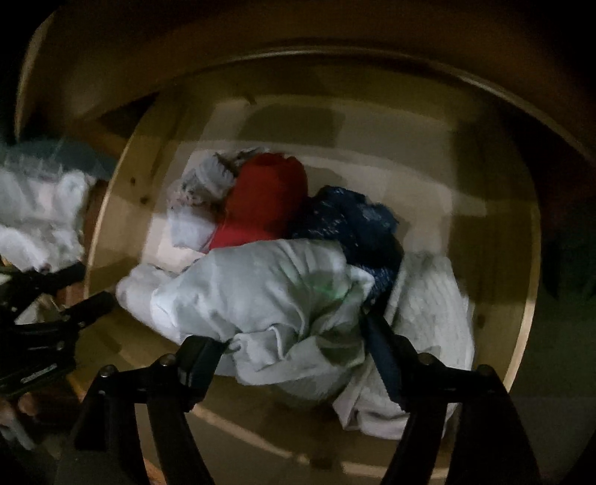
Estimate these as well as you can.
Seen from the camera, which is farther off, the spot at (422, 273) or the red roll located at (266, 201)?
The red roll located at (266, 201) is farther.

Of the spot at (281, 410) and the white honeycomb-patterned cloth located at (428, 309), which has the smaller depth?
The white honeycomb-patterned cloth located at (428, 309) is the nearer one.

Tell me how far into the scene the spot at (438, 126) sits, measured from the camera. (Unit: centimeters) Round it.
It's about 17cm away.

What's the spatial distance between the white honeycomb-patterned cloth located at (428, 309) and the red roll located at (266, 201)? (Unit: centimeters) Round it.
My estimate is 12cm.

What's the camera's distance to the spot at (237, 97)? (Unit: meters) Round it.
I'd say 0.21m.

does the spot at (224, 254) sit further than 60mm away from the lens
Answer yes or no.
yes

